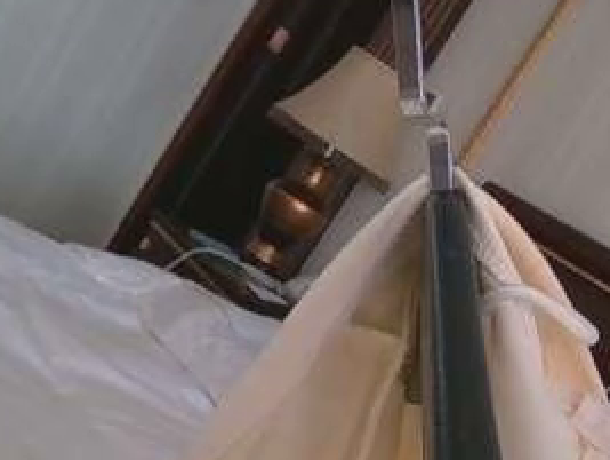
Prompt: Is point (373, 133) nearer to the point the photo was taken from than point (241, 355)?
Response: No.

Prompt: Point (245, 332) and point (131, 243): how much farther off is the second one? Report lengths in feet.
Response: Roughly 7.5 ft farther from the camera.

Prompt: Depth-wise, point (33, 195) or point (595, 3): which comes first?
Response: Point (595, 3), it seems.

